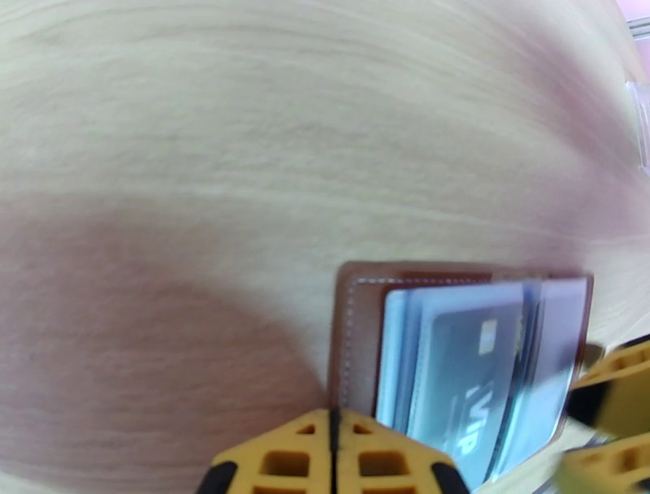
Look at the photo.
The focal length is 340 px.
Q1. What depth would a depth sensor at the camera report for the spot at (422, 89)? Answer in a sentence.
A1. In camera coordinates, the spot at (422, 89) has a depth of 101 mm.

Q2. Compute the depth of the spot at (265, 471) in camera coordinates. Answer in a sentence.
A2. The range from the camera to the spot at (265, 471) is 64 mm.

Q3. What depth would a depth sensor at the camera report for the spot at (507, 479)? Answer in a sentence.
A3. Looking through the camera, the spot at (507, 479) is about 143 mm away.

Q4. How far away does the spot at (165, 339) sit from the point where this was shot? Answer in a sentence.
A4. The spot at (165, 339) is at a depth of 75 mm.

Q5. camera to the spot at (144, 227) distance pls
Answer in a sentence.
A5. The spot at (144, 227) sits 72 mm from the camera.

